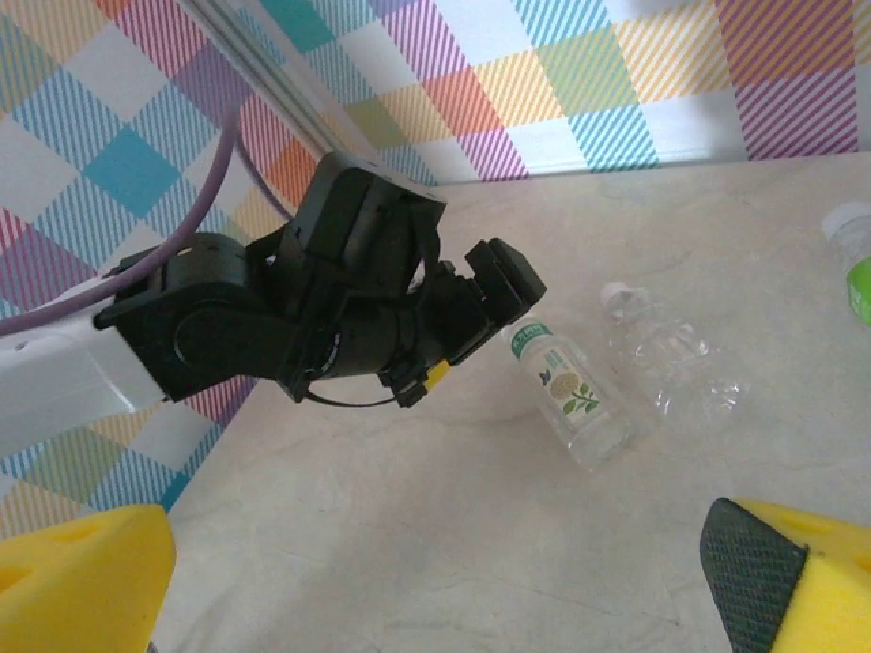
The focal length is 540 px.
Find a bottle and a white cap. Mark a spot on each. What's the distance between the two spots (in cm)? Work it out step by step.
Bottle: pixel (690, 381), depth ≈ 42.3 cm
White cap: pixel (845, 214), depth ≈ 38.6 cm
Offset in the image plane ≈ 15.8 cm
Depth offset = 42.3 − 38.6 = 3.7 cm
Straight-line distance = √(offset in the image plane² + depth offset²) = √(15.8² + 3.7²) = 16.2 cm
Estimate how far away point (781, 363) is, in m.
0.393
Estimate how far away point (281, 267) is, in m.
0.291
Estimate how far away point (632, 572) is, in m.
0.367
